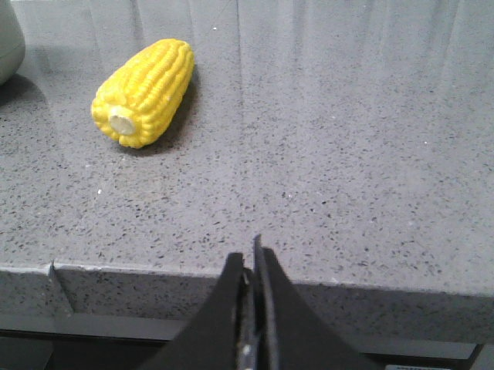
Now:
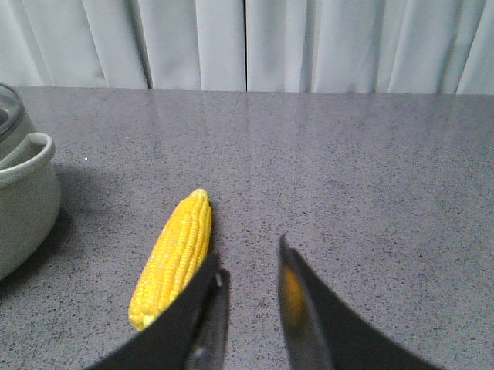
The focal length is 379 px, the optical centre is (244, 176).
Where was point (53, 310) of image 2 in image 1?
[8, 135]
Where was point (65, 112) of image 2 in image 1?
[40, 14]
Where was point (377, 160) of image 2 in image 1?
[379, 35]
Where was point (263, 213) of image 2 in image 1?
[253, 70]
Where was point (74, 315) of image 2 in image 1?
[32, 138]
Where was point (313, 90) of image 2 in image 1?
out of view
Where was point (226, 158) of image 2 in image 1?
[213, 38]
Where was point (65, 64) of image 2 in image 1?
out of view
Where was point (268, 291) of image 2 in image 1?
[258, 119]
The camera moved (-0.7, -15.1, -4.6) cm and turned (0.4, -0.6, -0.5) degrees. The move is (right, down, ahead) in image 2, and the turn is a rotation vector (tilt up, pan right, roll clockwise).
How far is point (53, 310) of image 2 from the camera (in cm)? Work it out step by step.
In image 1: (8, 135)
Lens distortion: small
Corrected for the turn = (8, 135) rotated by (-0.4, 0.6, 0.5) degrees = (14, 136)
Parallax in y = 136 - 310 = -174 px
Pixels from centre = 136 - 176 = -40 px
Depth = (focal length * move down - pixels from centre * move ahead) / parallax = (379 * (-15.1) - (-40) * (-4.6)) / (-174) = (-5722.9 - 184) / (-174) = -5906.9 / (-174) = 33.9 cm
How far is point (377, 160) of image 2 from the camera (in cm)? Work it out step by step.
In image 1: (379, 35)
Lens distortion: small
Corrected for the turn = (379, 35) rotated by (-0.4, 0.6, 0.5) degrees = (384, 39)
Parallax in y = 39 - 160 = -121 px
Pixels from centre = 39 - 176 = -137 px
Depth = (focal length * move down - pixels from centre * move ahead) / parallax = (379 * (-15.1) - (-137) * (-4.6)) / (-121) = (-5722.9 - 630.2) / (-121) = -6353.1 / (-121) = 52.5 cm
